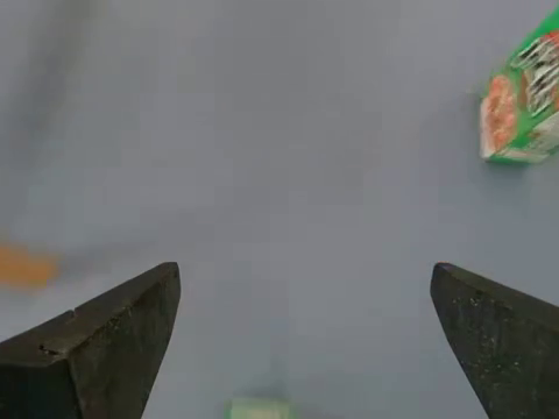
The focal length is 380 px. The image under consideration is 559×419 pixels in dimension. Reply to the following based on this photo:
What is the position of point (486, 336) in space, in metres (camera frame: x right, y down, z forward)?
(0.046, 0.029, 0.084)

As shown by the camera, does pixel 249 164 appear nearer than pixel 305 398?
No

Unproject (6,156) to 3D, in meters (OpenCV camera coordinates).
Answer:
(-0.212, -0.041, 0.287)

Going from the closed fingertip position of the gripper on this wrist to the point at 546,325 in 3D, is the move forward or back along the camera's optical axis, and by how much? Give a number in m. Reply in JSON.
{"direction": "back", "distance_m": 0.041}

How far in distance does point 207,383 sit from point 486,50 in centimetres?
37.3

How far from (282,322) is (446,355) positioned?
12.5 centimetres

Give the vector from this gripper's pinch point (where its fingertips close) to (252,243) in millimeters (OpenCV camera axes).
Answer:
(-29, 6, 178)

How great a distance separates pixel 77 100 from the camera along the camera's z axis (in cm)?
30.4

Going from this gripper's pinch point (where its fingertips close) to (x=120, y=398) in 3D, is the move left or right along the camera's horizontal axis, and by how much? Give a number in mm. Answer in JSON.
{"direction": "left", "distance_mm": 40}

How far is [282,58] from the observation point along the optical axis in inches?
13.01

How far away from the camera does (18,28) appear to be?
1.036 ft

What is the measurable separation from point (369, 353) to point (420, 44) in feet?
0.896

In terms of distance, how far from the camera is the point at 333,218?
29.8cm

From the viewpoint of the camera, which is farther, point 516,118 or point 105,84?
point 105,84

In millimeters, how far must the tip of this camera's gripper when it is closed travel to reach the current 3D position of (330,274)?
183

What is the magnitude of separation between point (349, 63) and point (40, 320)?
1.050 feet

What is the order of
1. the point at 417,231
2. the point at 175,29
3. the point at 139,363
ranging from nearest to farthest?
the point at 139,363, the point at 417,231, the point at 175,29

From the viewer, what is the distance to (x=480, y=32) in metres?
0.355

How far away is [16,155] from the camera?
0.945 ft

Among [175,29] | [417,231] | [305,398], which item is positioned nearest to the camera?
[305,398]

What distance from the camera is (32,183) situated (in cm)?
28.4

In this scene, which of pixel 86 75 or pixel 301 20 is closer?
pixel 86 75

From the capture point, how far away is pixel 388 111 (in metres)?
0.327

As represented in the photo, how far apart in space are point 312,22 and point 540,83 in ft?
0.623

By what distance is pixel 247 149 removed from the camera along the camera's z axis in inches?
12.08

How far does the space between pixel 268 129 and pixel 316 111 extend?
45mm

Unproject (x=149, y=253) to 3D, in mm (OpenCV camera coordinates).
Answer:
(-97, 33, 279)
